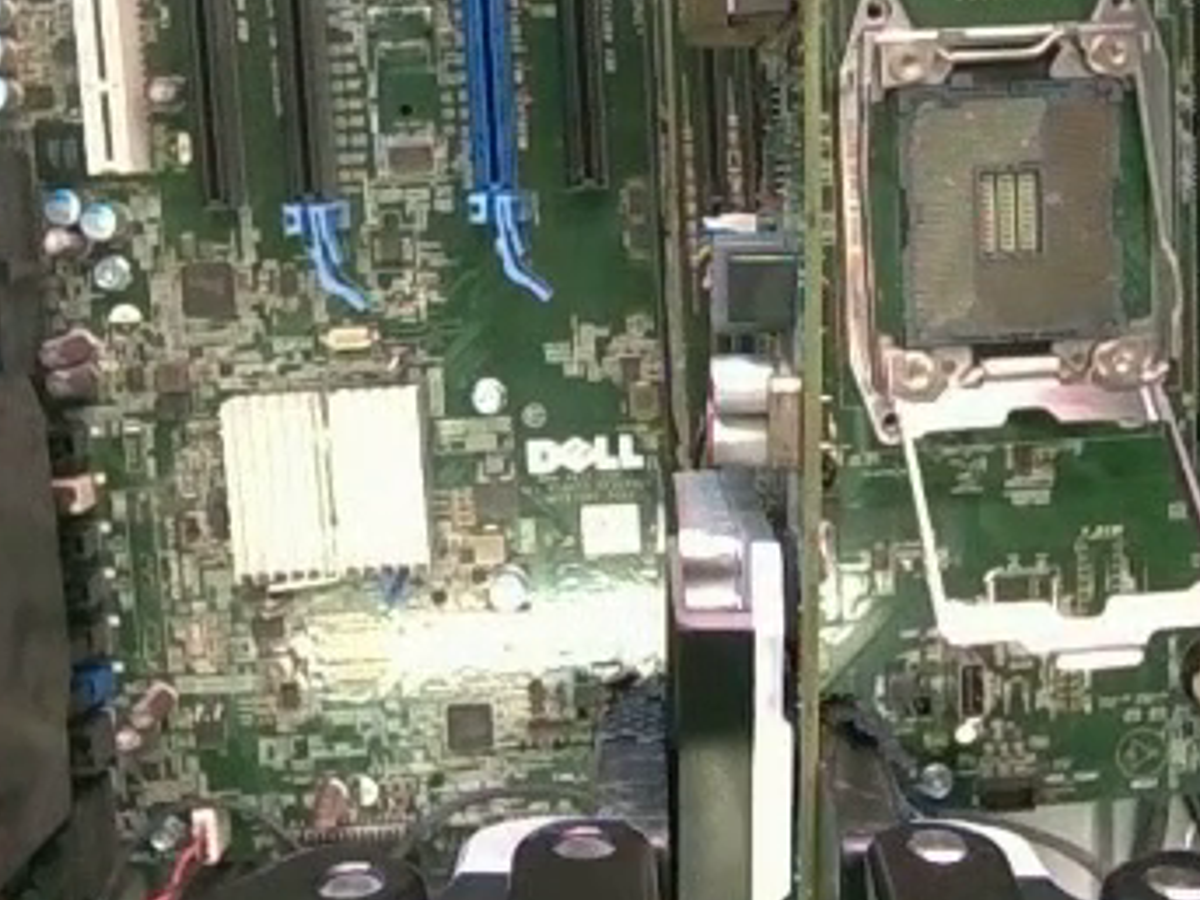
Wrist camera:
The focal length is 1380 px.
**Question:** What distance is the CPU socket seen at (1009, 232) from the camera at, in mm?
**Answer:** 315 mm

**Question:** how wide is the CPU socket seen at (1009, 232), more than 200 mm?
**Answer:** No

**Question:** Need depth of the motherboard seen at (411, 211) from the camera. (Unit: mm)
**Answer:** 310 mm

